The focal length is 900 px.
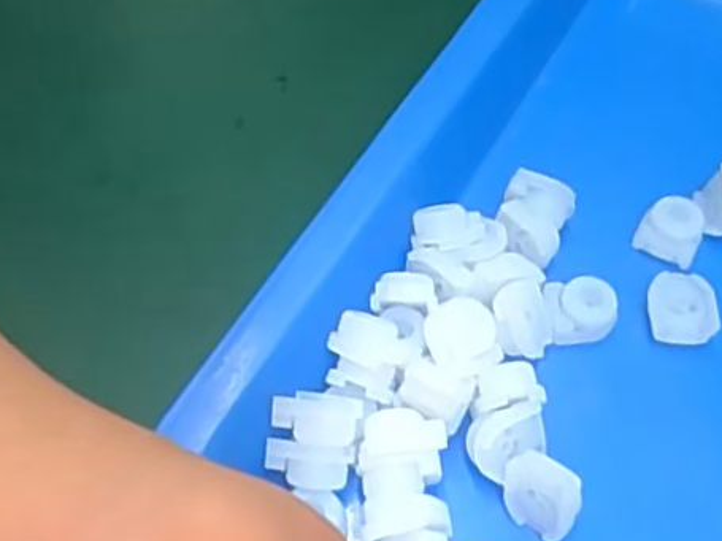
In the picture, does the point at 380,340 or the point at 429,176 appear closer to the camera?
the point at 380,340

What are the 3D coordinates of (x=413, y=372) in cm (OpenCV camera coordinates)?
(1.2, 2.3, 20.8)

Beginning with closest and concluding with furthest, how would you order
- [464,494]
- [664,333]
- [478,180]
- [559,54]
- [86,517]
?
[86,517] → [464,494] → [664,333] → [478,180] → [559,54]

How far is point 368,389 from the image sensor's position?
0.21 metres

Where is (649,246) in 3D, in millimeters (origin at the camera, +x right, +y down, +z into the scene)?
(79, -7, 247)

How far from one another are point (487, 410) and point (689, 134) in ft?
0.50

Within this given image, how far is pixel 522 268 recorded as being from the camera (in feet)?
0.75

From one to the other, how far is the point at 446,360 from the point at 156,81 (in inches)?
14.27

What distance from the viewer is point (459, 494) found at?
0.678 ft

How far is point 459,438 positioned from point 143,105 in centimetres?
37.8

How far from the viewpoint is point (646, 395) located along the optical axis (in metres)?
0.23

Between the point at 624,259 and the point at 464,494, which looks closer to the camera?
the point at 464,494

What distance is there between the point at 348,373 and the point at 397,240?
0.04 m

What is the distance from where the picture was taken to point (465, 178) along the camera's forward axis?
25.8cm

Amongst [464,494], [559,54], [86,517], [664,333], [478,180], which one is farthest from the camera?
[559,54]

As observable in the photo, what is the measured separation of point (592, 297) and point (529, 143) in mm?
66

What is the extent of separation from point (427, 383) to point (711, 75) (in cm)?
16.8

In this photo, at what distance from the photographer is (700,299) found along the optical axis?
23.0 centimetres

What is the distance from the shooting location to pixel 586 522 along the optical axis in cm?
20.9

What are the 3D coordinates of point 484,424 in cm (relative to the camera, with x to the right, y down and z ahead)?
(2.8, 3.5, 20.4)

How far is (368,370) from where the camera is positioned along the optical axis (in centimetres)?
20.7

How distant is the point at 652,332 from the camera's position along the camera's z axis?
0.752 feet

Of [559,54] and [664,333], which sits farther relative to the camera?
[559,54]
